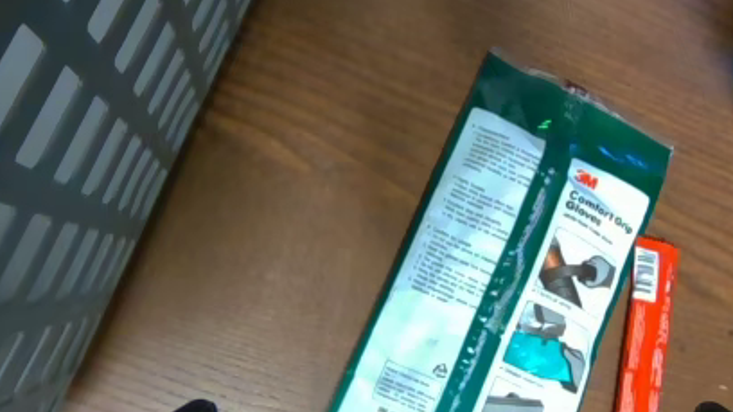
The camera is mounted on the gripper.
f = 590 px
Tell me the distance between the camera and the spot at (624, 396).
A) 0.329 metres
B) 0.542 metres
A) 0.329 metres
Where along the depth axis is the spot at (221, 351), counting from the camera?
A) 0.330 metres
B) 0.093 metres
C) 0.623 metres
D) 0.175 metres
A) 0.330 metres
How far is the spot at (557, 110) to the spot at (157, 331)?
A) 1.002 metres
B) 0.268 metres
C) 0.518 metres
B) 0.268 metres
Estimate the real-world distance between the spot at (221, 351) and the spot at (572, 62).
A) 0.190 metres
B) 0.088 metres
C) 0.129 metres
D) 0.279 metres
D) 0.279 metres
